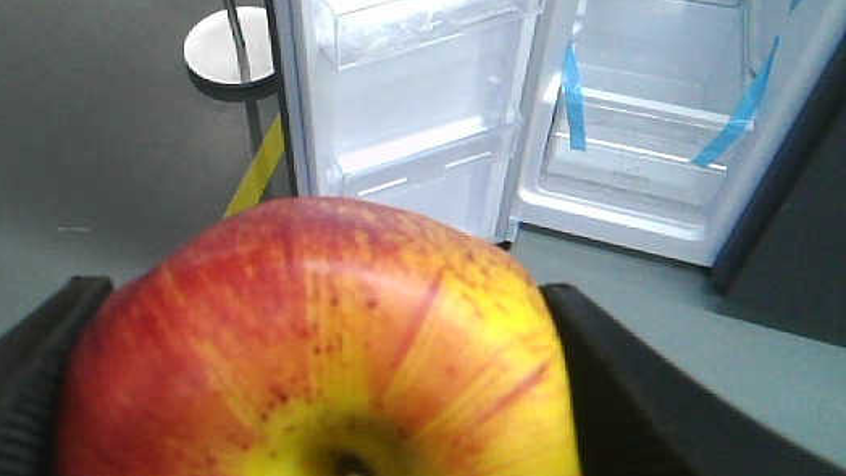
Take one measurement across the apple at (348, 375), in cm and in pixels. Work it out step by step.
Physical span: about 5.8 cm
Endpoints: (70, 375), (565, 375)
Span in the image = 565 - 70 = 495 px
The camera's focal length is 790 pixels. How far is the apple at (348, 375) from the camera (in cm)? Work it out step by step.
Depth = focal length * physical span / span in the image = 790 * 5.8 / 495 = 9.3 cm
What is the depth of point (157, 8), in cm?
210.6
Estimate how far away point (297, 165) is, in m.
1.123
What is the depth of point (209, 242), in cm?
10.1
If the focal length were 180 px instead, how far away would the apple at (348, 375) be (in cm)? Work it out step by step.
Depth = focal length * physical span / span in the image = 180 * 5.8 / 495 = 2.1 cm
